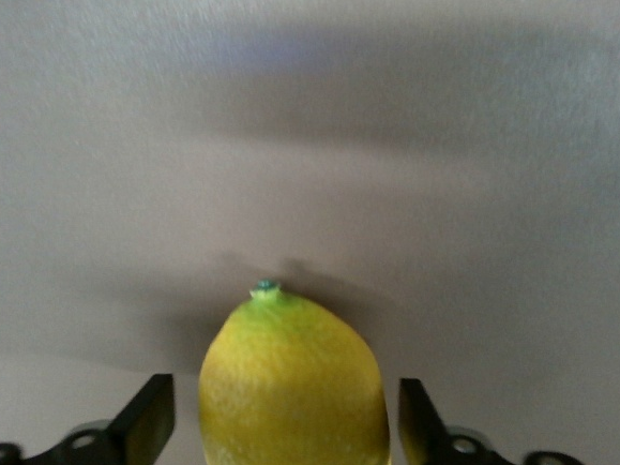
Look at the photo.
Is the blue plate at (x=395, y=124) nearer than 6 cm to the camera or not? no blue plate in this image
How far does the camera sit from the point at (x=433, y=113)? 13.0 cm
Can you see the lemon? yes
